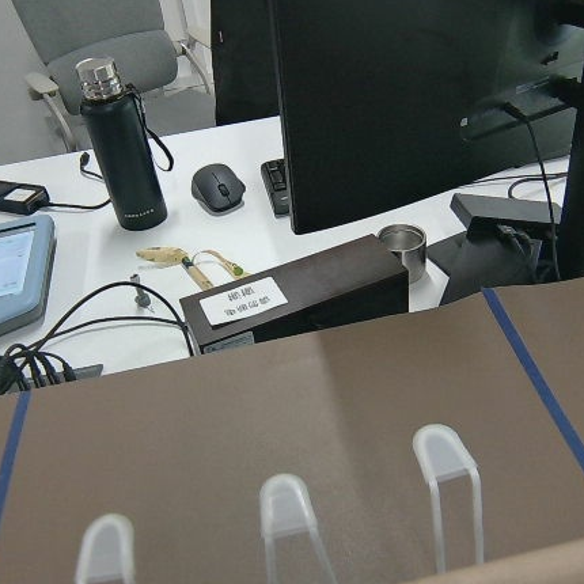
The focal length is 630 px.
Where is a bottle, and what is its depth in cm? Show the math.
Position in the image: (109, 105)
Edge pixels: (93, 58), (151, 228)
Size in pixels = sqrt((151 - 93)^2 + (228 - 58)^2) = 180 px
Physical size ≈ 23.0 cm
Depth = focal length * physical size / size in pixels = 630 * 23.0 / 180 = 80.5 cm
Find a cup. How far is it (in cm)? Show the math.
Position in the image: (405, 241)
Edge pixels: (394, 224), (424, 269)
Size in pixels = sqrt((424 - 394)^2 + (269 - 224)^2) = 54 px
Physical size ≈ 6.3 cm
Depth = focal length * physical size / size in pixels = 630 * 6.3 / 54 = 73.5 cm
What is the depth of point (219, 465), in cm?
44.3
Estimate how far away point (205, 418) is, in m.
0.477
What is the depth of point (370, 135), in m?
0.553
